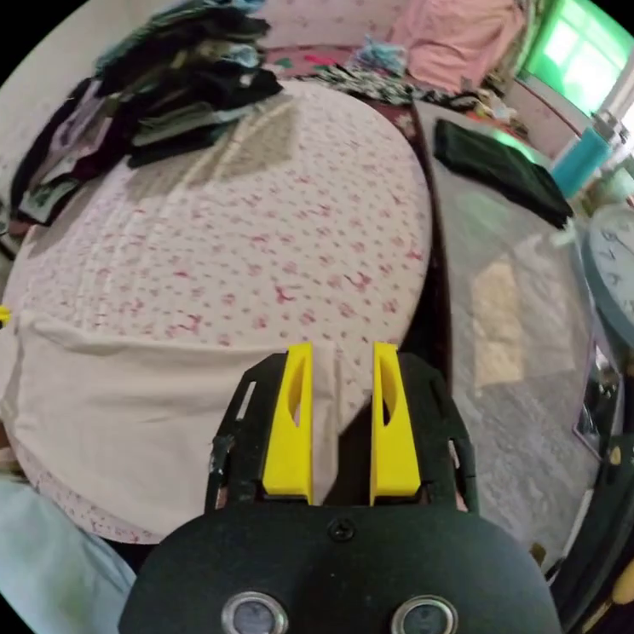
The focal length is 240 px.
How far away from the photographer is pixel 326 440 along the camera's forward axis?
206 millimetres

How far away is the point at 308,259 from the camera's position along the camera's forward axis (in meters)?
0.285

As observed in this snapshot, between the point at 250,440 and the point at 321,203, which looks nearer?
the point at 250,440

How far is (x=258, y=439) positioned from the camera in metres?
0.069

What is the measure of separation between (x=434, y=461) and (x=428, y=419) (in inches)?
0.62

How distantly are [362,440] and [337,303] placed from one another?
0.487ft

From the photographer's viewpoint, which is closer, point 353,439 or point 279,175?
point 353,439

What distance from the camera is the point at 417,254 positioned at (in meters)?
0.286

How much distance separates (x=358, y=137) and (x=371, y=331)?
39.4 centimetres

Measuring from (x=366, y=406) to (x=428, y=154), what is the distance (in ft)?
1.371

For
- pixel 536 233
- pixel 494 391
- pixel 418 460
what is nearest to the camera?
pixel 418 460

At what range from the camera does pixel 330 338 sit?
0.248 m

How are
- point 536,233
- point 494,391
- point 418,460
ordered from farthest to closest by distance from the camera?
point 536,233
point 494,391
point 418,460

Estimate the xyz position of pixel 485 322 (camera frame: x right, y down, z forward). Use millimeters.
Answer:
(187, 2, 224)

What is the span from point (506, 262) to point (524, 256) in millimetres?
50

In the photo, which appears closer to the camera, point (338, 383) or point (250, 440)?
point (250, 440)

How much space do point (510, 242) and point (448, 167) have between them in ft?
0.530

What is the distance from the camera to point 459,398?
19.6cm

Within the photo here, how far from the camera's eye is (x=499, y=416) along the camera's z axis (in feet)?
0.611

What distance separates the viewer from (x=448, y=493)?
47mm

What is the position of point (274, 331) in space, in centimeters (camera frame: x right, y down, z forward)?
(-4.6, 1.5, 25.4)

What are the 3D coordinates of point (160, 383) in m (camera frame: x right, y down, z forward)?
(-0.183, 0.071, 0.236)

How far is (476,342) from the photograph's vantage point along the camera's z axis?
216 millimetres
